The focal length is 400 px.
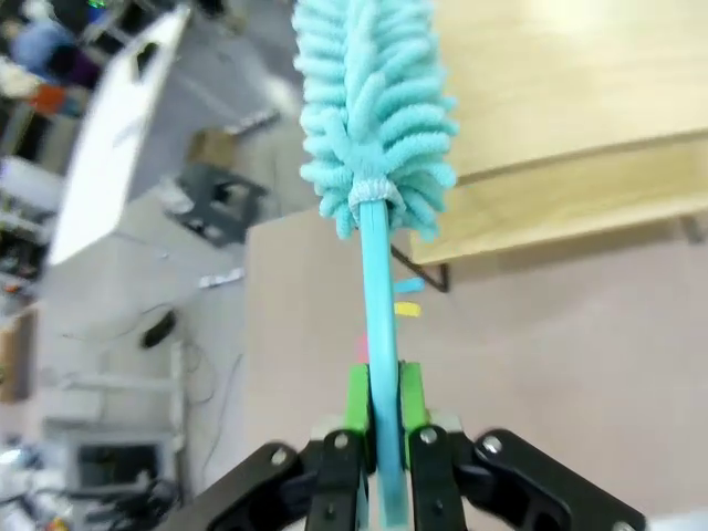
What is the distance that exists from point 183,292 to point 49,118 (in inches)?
165.98

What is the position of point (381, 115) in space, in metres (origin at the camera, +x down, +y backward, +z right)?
(-0.054, -0.131, 0.008)

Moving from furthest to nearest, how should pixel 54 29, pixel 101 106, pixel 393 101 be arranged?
pixel 54 29, pixel 101 106, pixel 393 101

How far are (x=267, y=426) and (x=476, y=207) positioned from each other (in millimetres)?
526

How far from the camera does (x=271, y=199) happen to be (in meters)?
2.092

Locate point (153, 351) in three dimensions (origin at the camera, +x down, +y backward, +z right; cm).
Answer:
(47.7, -218.9, -124.5)

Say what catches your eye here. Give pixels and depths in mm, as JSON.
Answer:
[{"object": "fluffy teal duster", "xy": [376, 122], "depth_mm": 131}]

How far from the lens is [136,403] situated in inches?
82.09

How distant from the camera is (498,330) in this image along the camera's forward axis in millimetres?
553

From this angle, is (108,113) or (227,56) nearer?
(108,113)

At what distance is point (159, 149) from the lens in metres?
2.734

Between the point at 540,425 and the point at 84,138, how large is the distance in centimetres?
208.7

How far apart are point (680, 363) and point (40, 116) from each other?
6.311m

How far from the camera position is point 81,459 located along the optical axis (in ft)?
4.596

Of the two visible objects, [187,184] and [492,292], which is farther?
[187,184]

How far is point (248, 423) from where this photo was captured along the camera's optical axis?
704 mm

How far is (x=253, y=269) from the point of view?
0.785 m

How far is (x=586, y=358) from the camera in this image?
0.485 meters
